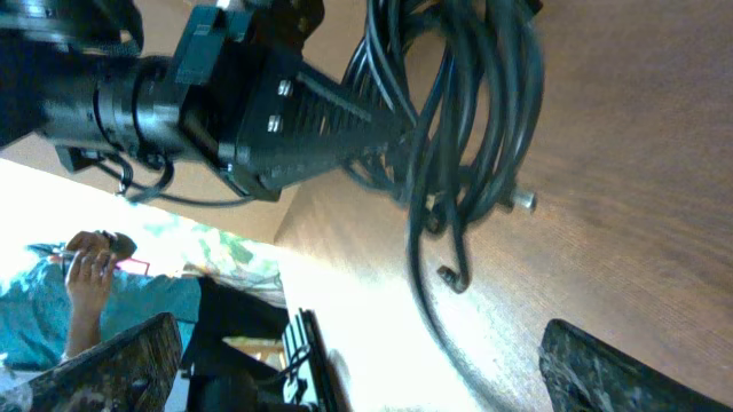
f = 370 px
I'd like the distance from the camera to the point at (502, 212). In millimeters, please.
The depth is 332 millimeters.
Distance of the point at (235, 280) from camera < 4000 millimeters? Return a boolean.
True
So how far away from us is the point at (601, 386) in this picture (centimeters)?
7.2 centimeters from the camera.
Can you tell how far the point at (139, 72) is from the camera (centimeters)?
18.3 centimeters.
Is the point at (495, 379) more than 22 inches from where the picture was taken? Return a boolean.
False
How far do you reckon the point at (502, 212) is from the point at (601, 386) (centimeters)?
That's roughly 27.3 centimeters.
